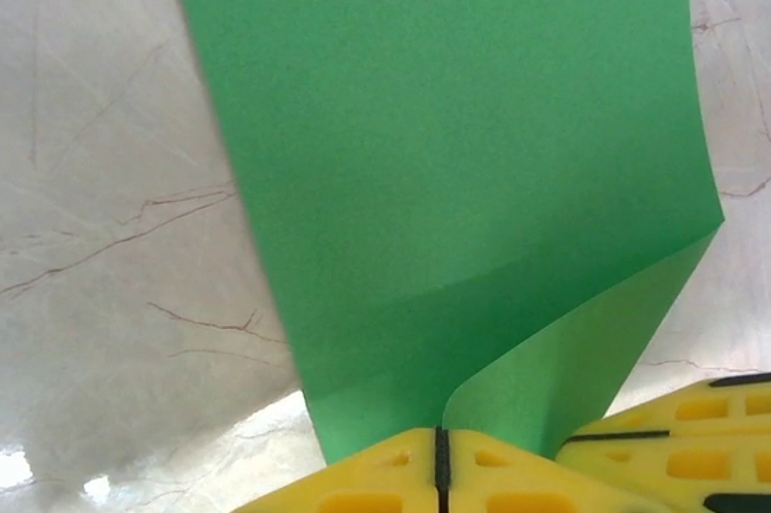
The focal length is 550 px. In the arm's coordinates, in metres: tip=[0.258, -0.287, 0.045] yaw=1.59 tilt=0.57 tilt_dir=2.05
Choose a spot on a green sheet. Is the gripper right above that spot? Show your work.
Green sheet: pixel (453, 98)
Going straight down, the gripper lands at: (377, 395)
Offset right in the picture ~ 0.018 m
Offset up in the picture ~ 0.061 m
Picture right, in the arm's axes = (cos(yaw), sin(yaw)) = (cos(1.59), sin(1.59)) = (-0.019, 1.000)
Picture up, in the arm's axes = (-sin(yaw), cos(yaw)) = (-1.000, -0.019)
Move = offset right * picture right + offset up * picture up = 0.018 * (-0.019, 1.000) + 0.061 * (-1.000, -0.019) = (-0.061, 0.017) m
Goal = tip + move = (0.258, -0.287) + (-0.061, 0.017) = (0.197, -0.270) m
Distance to move = sqrt((-0.061)**2 + 0.017**2) = 0.063 m
Lined up (within 0.02 m)? 0.063 >= 0.02, so no
